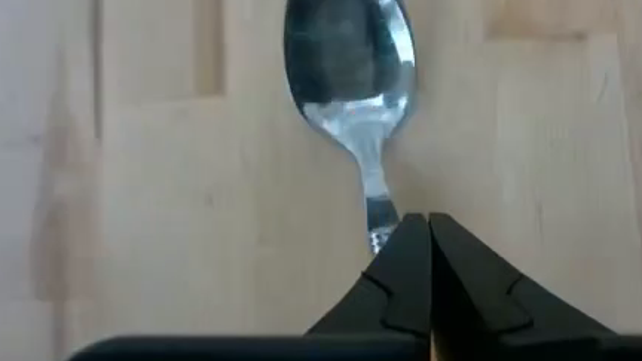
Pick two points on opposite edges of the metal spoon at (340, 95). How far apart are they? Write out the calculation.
Physical size: about 3.7 cm
Opposite edges: (292, 95), (413, 95)
Apparent size = 413 - 292 = 121 px
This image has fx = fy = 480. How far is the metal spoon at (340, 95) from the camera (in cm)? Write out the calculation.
Distance from the camera = focal length * physical size / apparent size = 480 * 3.7 / 121 = 14.7 cm
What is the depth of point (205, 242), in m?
0.156
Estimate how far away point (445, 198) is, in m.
0.154
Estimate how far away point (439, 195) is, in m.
0.154
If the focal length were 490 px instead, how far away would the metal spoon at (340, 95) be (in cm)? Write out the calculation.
Distance from the camera = focal length * physical size / apparent size = 490 * 3.7 / 121 = 15.0 cm
